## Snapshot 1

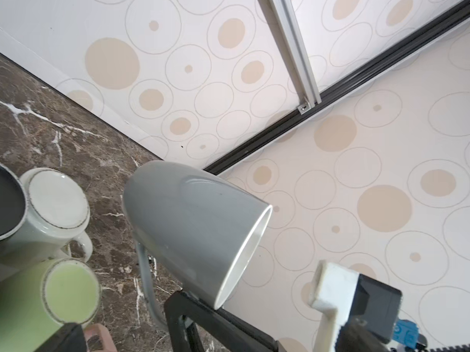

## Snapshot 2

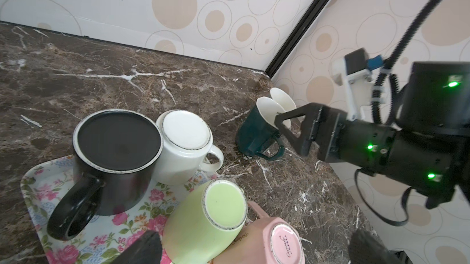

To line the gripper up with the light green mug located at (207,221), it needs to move 2 inches to the left.
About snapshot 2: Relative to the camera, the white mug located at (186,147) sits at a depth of 10 inches.
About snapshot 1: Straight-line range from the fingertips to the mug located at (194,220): 3 inches.
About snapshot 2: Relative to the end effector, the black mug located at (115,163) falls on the left.
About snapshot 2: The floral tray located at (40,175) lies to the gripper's left.
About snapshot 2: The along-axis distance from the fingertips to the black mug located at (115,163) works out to 4 inches.
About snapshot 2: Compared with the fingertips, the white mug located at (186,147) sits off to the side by 4 inches to the left.
